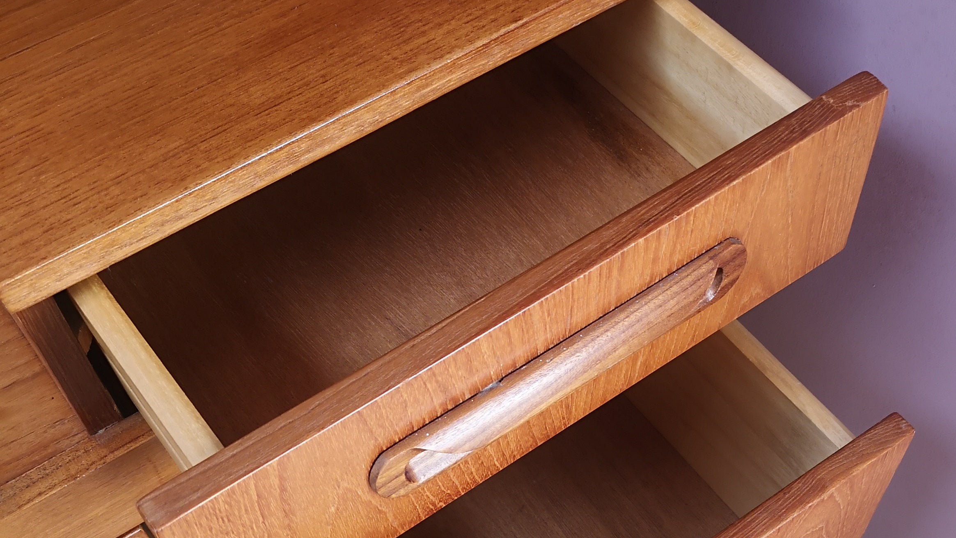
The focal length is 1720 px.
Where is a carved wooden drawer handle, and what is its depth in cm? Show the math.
Position in the image: (556, 370)
Opposite edges: (374, 488), (741, 255)
Size in the image = √((741 − 374)² + (488 − 255)²) = 435 px
True size ≈ 21.7 cm
Depth = focal length × true size ÷ size in the image = 1720 × 21.7 ÷ 435 = 85.8 cm
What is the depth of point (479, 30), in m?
0.862
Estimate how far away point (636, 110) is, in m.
1.067
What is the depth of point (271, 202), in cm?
107.7
